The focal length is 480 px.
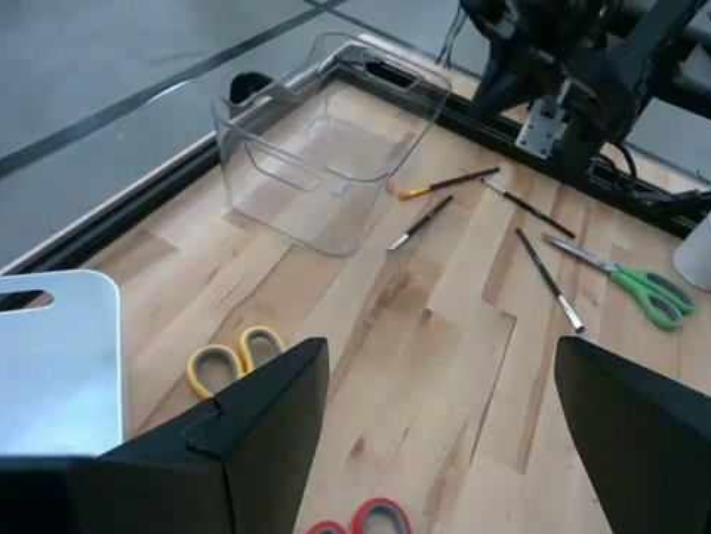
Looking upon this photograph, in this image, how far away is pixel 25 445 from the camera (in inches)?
12.70

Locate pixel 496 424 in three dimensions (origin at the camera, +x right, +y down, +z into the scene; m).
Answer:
(0.118, 0.131, 0.387)

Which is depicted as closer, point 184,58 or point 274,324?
point 274,324

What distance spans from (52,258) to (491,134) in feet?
1.761

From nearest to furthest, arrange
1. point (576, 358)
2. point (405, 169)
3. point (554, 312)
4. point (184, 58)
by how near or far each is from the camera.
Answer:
point (576, 358) < point (554, 312) < point (405, 169) < point (184, 58)

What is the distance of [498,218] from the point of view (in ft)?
1.866

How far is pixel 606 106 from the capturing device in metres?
0.371

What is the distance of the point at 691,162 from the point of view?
2388 mm

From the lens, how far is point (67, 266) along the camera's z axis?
41.3 cm

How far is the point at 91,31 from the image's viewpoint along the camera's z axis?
228.7 cm

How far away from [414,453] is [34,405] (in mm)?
263

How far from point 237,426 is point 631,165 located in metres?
0.748

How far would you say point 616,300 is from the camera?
514 mm

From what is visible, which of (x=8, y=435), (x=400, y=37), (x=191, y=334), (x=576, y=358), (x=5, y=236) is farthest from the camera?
(x=400, y=37)

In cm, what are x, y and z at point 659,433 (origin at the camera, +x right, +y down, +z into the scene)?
(4.5, 2.5, 6.7)

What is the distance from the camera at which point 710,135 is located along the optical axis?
2621 millimetres

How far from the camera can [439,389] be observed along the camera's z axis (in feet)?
1.318

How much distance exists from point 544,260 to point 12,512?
55.4 centimetres

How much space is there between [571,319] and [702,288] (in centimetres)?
22.5

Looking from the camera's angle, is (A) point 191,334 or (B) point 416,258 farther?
(B) point 416,258

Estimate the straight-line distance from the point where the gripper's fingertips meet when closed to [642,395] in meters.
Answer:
0.044

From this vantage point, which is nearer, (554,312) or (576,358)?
(576,358)

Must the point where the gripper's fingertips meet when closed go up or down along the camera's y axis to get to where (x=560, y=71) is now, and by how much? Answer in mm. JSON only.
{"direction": "up", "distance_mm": 185}

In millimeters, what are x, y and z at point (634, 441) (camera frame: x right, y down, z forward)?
(45, 28, 73)

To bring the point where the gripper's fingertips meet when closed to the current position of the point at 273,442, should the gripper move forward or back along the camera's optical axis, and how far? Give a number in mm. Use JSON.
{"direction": "back", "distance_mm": 34}

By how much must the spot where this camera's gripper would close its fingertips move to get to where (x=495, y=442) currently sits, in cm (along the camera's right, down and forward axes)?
(9.2, 12.2, 26.8)

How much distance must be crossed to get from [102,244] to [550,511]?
1.403 feet
